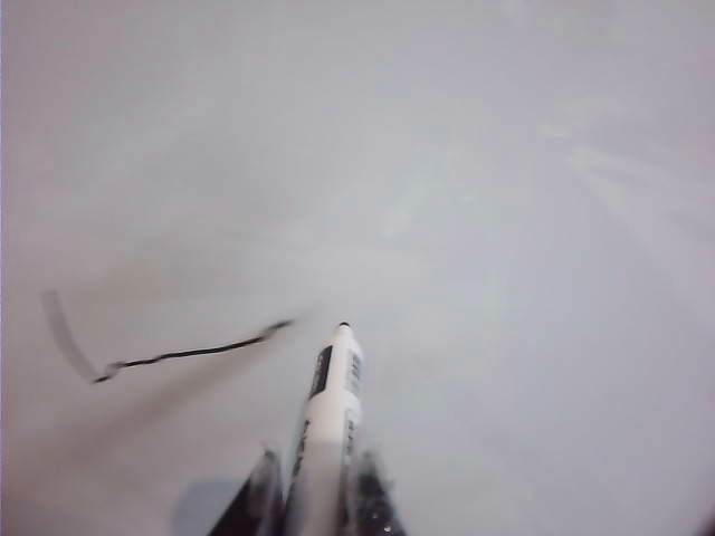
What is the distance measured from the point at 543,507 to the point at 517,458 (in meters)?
0.033

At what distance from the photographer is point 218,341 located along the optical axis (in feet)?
0.841

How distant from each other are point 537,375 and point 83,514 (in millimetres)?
272

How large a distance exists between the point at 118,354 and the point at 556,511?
9.35 inches

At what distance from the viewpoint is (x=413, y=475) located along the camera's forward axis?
260mm

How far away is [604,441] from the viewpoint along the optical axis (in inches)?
9.13

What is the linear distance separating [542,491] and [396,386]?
9.0cm

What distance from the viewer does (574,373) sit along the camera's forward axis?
223mm

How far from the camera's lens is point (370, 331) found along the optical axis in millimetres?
240

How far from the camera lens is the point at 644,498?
0.241 m

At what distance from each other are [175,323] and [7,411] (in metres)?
0.118

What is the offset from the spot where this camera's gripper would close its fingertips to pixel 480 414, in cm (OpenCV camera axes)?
(6.4, 3.2, 14.2)

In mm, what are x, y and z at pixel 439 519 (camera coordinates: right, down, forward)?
(40, 133, 267)

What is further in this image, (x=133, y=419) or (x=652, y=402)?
(x=133, y=419)

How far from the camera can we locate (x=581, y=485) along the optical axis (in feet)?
0.802

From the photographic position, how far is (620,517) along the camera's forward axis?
24.8 centimetres

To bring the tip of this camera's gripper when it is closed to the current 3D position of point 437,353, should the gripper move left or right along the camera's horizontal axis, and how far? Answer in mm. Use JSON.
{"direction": "right", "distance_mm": 43}

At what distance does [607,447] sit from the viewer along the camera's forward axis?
9.18 inches

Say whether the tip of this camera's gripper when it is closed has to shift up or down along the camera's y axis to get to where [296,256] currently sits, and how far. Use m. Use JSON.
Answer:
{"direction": "up", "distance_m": 0.042}

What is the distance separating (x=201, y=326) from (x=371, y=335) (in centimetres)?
8.8

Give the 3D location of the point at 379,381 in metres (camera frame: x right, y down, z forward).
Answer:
(0.007, 0.055, 0.241)

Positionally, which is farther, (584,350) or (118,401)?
(118,401)

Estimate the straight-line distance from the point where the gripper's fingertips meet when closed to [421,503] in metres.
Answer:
0.195

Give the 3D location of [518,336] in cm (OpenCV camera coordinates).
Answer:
(6.9, 3.1, 22.5)
